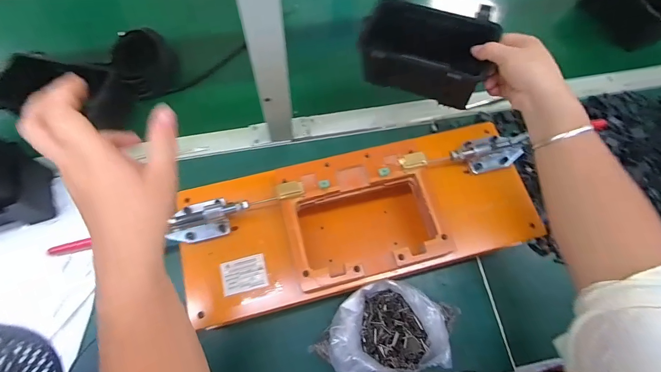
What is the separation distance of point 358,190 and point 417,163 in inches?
3.37

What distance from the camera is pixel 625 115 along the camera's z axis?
24.17 inches

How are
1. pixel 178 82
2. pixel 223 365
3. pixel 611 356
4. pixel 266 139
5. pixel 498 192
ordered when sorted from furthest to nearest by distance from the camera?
pixel 178 82, pixel 266 139, pixel 498 192, pixel 223 365, pixel 611 356

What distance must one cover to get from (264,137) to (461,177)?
0.319 m

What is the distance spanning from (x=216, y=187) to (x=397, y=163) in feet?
0.806

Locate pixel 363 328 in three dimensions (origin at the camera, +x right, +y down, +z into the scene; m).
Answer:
(0.044, 0.192, 0.465)

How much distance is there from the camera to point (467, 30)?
0.467 m

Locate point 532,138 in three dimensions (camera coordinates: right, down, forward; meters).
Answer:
(0.244, -0.057, 0.418)

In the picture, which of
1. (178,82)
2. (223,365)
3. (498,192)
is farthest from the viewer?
(178,82)

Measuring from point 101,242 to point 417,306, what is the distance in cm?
37.5

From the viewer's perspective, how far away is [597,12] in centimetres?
75.7

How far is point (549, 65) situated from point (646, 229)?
7.84 inches

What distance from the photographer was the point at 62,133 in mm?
245

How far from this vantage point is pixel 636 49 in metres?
0.704

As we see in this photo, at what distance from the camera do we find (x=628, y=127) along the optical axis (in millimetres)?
605

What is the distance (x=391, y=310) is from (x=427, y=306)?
50mm

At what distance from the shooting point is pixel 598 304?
1.174 feet

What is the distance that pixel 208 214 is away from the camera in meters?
0.418

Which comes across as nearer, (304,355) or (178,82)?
(304,355)

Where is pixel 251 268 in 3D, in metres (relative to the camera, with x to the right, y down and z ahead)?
(-0.099, 0.104, 0.436)

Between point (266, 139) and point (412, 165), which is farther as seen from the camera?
point (266, 139)

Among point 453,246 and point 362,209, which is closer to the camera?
point 453,246

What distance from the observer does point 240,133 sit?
0.586 metres
